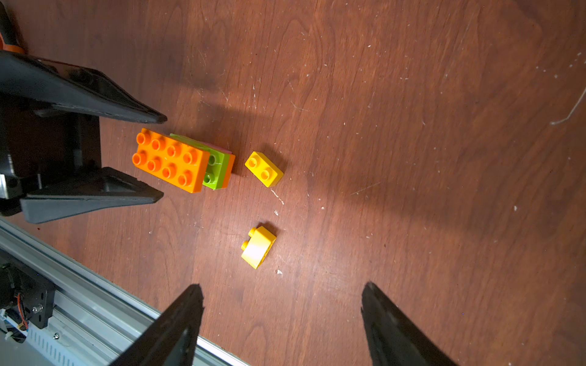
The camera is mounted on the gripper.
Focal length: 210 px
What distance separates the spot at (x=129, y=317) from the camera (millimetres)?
283mm.

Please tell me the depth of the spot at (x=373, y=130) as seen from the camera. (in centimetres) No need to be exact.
17cm.

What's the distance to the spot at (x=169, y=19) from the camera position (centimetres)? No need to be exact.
24cm.

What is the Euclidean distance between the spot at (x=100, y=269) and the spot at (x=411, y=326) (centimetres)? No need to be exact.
38cm.

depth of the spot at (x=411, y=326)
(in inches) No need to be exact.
3in.

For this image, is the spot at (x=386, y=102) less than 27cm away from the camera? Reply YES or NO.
YES.

